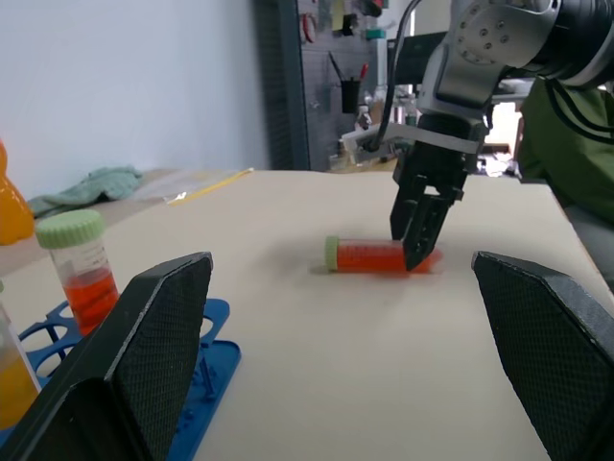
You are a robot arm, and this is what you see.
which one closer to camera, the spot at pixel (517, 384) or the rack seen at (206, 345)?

The spot at pixel (517, 384) is nearer the lens.

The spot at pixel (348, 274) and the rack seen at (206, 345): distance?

About 0.178 meters, straight-line.

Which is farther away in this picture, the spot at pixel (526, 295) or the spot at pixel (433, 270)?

That's the spot at pixel (433, 270).

